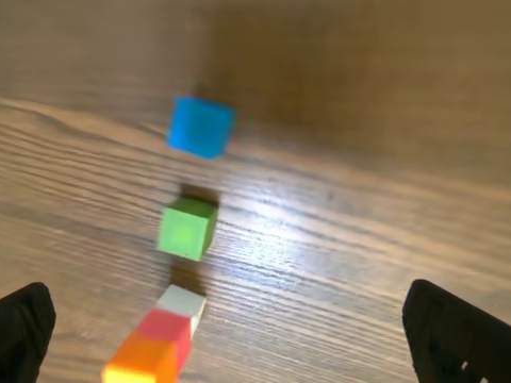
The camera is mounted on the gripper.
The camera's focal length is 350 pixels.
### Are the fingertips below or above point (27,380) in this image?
The fingertips appear above point (27,380) in the image.

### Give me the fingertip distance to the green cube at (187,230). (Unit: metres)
The gap is 0.090 m.

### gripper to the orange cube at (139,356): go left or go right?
Confirmed: left.

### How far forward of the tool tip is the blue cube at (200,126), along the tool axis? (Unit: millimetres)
Roughly 95 mm ahead of the tips.

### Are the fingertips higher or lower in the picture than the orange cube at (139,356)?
In the picture, the fingertips appear higher than the orange cube at (139,356).

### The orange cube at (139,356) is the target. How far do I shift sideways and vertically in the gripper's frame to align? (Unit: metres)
Shift 0.038 m left and 0.073 m down.

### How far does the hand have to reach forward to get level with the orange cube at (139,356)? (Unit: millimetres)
Estimated 35 mm.

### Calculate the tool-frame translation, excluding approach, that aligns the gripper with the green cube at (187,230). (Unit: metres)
Move the gripper 0.018 m left and 0.031 m down.

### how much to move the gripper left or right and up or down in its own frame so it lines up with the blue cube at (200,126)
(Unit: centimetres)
The in-plane displacement from the gripper axis to the blue cube at (200,126) amounts to 1.1 cm left and 2.2 cm up.

